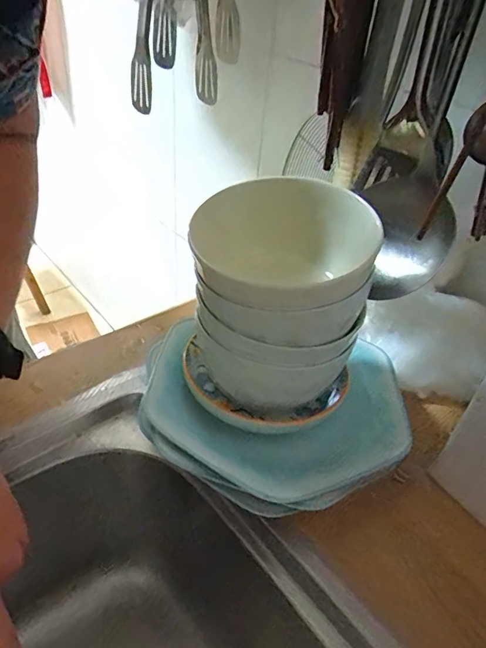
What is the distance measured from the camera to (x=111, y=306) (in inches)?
62.50

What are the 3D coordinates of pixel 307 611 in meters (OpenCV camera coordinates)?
(0.041, 0.182, 0.288)

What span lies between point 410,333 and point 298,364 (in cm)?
20.0

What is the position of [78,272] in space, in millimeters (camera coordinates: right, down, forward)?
(-587, -185, 1621)

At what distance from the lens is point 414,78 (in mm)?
328

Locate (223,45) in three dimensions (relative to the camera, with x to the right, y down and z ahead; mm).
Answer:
(-22, -308, 503)

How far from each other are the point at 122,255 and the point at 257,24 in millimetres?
925

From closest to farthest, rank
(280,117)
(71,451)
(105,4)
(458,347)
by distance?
(71,451) < (458,347) < (280,117) < (105,4)

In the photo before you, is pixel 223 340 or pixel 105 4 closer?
pixel 223 340

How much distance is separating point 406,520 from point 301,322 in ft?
0.587

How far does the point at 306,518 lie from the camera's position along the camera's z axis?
326 mm

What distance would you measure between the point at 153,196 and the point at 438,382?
3.332ft

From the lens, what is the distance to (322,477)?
30.2 cm

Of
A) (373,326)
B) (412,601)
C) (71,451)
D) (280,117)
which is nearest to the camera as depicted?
(412,601)

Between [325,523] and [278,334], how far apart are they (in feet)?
0.490

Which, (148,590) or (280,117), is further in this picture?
(280,117)

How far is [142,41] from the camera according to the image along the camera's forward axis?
1.539ft

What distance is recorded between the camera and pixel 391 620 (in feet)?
0.915

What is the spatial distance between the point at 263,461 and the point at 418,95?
0.943ft

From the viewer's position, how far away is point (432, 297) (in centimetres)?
47.0

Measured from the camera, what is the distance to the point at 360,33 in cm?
37.1

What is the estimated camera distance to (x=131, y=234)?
1.373m
